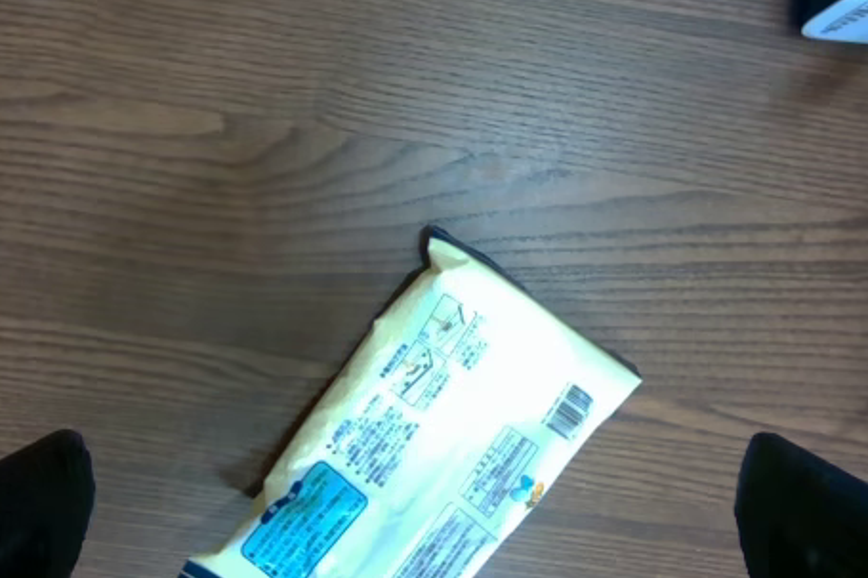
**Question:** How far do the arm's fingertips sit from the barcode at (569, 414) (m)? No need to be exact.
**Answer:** 0.23 meters in a straight line.

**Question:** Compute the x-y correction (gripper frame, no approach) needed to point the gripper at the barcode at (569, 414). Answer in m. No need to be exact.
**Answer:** To line the gripper up with the barcode at (569, 414) in its own frame, it should move 0.08 meters to the right and 0.14 meters down.

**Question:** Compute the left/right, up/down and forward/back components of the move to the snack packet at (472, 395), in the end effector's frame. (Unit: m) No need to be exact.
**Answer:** It's 0.03 meters to the right, 0.14 meters down and 0.18 meters forward.

